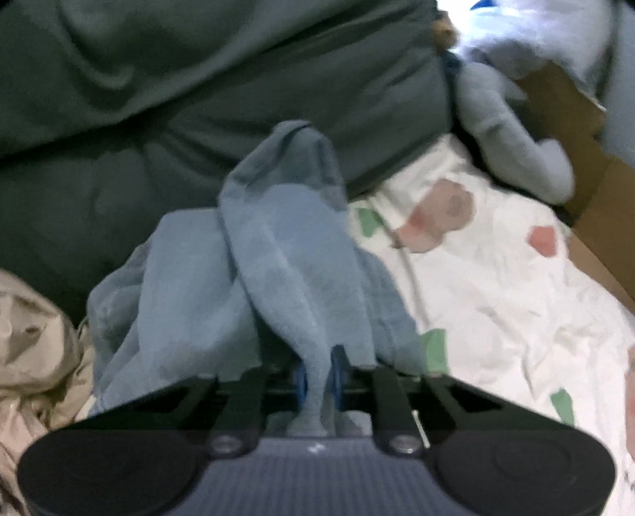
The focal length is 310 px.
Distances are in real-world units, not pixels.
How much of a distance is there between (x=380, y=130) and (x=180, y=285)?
29.8cm

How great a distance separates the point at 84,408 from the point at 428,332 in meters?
0.36

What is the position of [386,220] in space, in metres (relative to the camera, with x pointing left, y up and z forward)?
(-0.093, 0.051, 0.407)

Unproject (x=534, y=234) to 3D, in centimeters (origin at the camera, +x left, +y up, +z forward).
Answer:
(-30.7, 3.9, 35.6)

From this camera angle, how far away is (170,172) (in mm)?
258

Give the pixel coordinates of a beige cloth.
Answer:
[26,341]

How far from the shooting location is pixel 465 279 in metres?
0.36

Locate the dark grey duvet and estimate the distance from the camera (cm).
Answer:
(174, 92), 22.2 cm

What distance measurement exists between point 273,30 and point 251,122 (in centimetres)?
9.7

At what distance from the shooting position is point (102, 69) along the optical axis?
0.17m

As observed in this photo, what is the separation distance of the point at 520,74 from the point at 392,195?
1.347 feet

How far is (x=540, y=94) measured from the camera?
438mm

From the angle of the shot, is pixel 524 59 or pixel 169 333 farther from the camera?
pixel 524 59

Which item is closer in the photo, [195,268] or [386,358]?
[195,268]

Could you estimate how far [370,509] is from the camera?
37 millimetres

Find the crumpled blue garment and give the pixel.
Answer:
[278, 270]

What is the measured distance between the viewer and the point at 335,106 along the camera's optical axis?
31.1 cm

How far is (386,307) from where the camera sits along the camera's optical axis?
0.25 meters

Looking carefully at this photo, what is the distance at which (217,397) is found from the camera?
8.3cm

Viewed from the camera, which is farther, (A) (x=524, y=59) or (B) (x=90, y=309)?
(A) (x=524, y=59)
